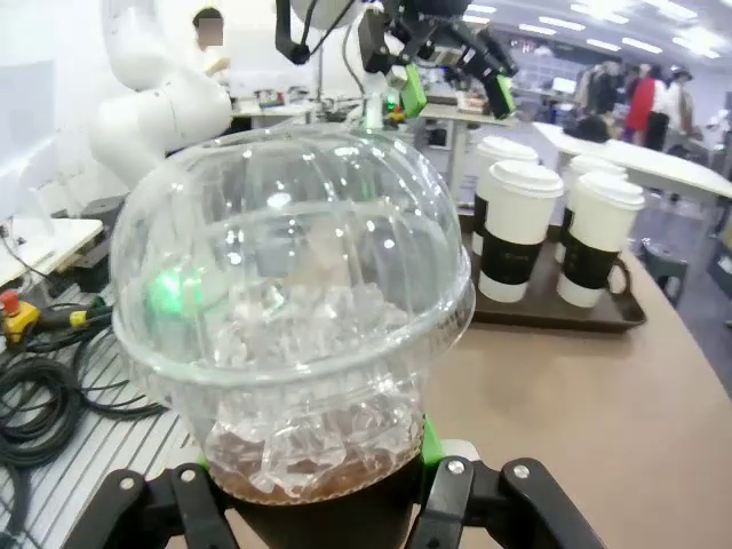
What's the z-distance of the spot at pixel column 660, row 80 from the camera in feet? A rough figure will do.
roughly 13 ft
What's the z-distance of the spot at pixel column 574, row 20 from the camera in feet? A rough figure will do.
roughly 14 ft
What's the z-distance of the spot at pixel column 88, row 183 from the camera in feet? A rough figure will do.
roughly 8 ft
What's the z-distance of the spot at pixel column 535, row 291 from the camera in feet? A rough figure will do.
roughly 2 ft
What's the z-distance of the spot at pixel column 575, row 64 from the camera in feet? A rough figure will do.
roughly 15 ft
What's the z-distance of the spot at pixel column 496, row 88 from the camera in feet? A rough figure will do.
roughly 1 ft
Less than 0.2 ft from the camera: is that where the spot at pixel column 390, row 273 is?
nope
